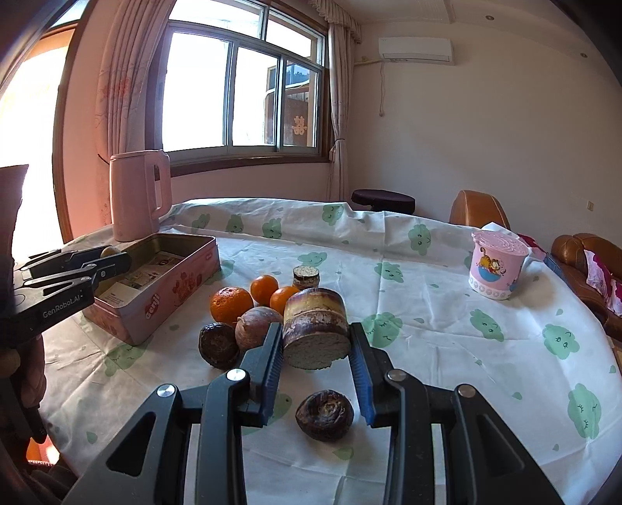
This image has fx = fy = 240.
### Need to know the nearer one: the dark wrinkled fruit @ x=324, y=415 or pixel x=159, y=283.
dark wrinkled fruit @ x=324, y=415

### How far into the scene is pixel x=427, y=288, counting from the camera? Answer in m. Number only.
0.316

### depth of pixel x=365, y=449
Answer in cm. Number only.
12.3

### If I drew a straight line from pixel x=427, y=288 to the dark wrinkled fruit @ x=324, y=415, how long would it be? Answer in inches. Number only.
9.9

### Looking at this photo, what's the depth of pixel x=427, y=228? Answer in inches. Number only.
16.1

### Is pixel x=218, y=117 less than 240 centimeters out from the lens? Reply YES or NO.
YES.

